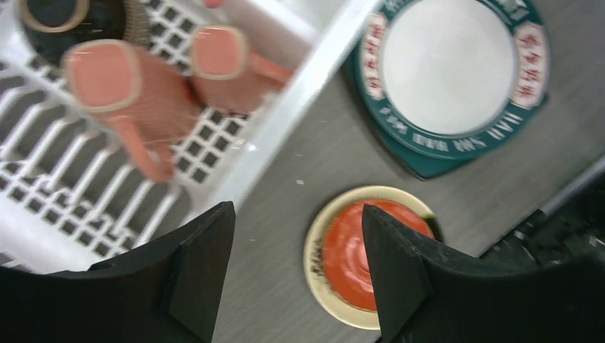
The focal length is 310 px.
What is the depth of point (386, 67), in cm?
32.0
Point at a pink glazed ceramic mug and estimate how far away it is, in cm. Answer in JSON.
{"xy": [129, 88], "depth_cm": 21.2}
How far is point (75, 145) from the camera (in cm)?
31.4
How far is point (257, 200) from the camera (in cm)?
33.3
